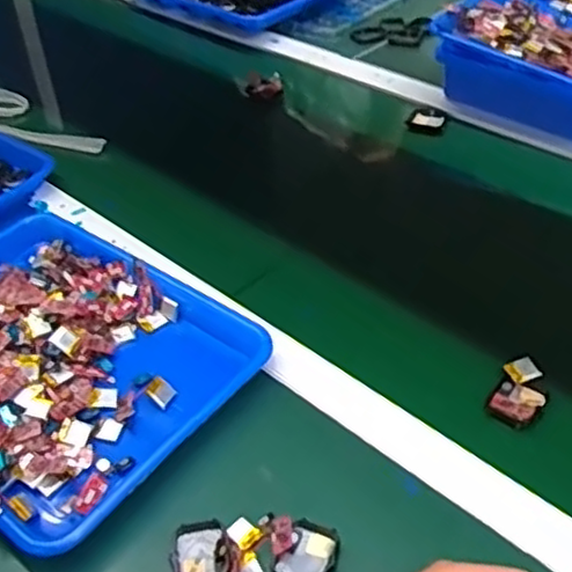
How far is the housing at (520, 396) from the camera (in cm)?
58.5
